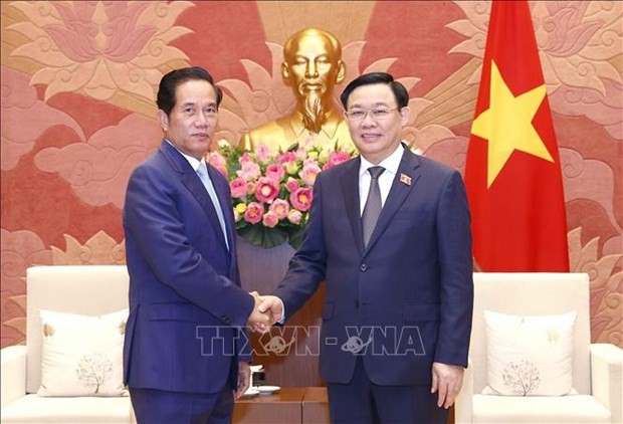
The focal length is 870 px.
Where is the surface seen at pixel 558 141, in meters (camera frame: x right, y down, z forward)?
(1.32, -0.38, 4.66)

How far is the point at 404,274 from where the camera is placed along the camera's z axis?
8.19ft

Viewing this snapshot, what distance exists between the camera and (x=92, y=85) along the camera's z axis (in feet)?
15.7

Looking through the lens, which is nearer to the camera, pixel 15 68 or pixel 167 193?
pixel 167 193

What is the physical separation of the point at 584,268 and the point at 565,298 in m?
0.81

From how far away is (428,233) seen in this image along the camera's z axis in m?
2.52

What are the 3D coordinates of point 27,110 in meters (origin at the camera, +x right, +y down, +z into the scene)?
(-1.57, -0.56, 4.81)

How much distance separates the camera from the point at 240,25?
15.6 feet

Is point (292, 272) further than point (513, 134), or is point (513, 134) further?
point (513, 134)

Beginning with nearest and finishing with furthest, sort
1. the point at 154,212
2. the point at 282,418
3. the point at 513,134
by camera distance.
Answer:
the point at 154,212, the point at 282,418, the point at 513,134

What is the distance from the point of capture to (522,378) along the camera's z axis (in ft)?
12.2

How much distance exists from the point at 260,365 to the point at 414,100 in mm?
1816

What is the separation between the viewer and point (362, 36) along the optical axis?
15.5 feet

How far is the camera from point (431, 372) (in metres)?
2.49

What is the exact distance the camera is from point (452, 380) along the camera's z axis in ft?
7.98

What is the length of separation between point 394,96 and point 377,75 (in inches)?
3.3

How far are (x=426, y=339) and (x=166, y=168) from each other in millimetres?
887

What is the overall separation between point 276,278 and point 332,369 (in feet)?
3.78

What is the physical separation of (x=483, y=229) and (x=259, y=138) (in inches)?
47.6

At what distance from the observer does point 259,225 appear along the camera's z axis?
3.60 m

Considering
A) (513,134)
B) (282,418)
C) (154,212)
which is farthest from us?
(513,134)

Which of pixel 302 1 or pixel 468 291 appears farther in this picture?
pixel 302 1

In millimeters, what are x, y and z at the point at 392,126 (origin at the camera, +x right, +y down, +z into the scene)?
(243, -258, 2613)
